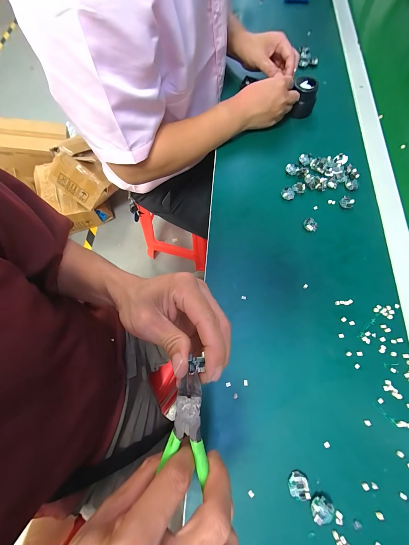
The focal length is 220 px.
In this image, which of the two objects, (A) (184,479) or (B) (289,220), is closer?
(A) (184,479)

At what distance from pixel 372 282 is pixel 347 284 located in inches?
1.67

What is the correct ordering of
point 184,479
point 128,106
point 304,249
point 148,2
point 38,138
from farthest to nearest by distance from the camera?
point 38,138 > point 304,249 > point 128,106 > point 148,2 > point 184,479

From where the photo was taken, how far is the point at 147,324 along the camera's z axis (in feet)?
0.633

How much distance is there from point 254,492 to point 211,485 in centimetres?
16.2

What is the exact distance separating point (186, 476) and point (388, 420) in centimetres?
28.5

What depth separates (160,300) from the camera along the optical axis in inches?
7.93

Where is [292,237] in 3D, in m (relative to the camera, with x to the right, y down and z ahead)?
(0.150, -0.060, 0.381)

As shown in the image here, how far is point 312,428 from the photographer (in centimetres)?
28.5

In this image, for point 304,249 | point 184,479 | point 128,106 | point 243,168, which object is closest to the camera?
point 184,479

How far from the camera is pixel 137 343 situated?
1.555 feet

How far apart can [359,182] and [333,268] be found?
0.187 metres

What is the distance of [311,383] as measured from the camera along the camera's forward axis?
11.98 inches

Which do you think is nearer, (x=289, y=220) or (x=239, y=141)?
(x=289, y=220)

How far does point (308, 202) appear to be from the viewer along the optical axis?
403 mm

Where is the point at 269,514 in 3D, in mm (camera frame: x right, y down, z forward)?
(75, 280, 257)

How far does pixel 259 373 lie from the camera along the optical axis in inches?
12.17

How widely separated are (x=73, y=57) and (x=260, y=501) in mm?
563

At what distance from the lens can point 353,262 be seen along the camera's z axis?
1.193ft

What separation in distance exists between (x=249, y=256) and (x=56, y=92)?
14.26 inches

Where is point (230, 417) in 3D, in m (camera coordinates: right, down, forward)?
(0.033, 0.188, 0.288)

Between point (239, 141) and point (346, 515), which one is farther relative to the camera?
point (239, 141)

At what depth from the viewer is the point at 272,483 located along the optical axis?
0.867 feet
